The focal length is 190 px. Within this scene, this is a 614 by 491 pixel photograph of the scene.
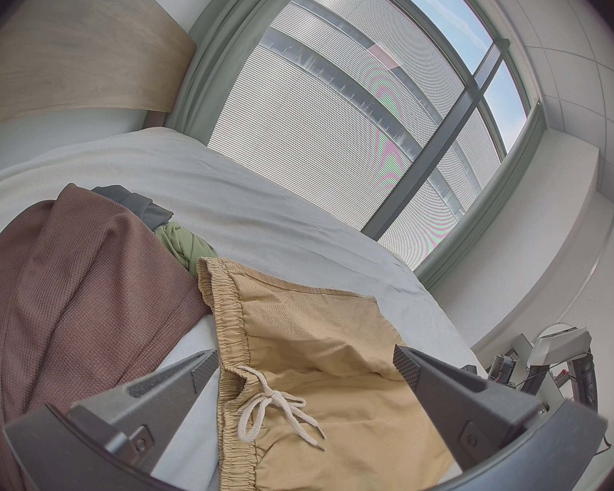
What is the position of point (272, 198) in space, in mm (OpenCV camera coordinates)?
(-142, -195, 759)

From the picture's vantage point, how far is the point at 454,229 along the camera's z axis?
154.5 cm

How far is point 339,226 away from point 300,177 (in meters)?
0.433

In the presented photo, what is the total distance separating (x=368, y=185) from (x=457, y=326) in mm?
1644

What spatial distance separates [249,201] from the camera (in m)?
0.586

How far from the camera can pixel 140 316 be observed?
12.2 cm

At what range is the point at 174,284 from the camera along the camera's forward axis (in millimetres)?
172

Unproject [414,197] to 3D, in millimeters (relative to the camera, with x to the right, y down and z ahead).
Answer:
(852, -390, 1367)

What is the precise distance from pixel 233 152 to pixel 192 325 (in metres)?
1.123

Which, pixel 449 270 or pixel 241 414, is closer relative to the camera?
pixel 241 414

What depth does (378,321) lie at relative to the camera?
443mm

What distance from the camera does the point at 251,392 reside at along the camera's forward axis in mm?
140

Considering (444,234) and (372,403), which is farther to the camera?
(444,234)

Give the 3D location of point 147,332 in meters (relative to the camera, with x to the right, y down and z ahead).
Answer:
(-0.136, 0.072, 0.118)

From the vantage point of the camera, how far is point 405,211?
1416mm

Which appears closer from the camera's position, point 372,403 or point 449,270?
point 372,403

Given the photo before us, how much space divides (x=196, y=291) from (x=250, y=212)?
1.186ft

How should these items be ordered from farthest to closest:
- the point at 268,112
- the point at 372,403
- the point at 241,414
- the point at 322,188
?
the point at 322,188 → the point at 268,112 → the point at 372,403 → the point at 241,414

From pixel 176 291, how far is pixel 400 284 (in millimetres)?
926

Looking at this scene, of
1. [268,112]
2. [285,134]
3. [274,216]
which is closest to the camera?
[274,216]

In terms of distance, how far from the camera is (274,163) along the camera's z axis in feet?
3.690

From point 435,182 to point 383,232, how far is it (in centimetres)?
61.5

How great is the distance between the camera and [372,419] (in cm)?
20.2
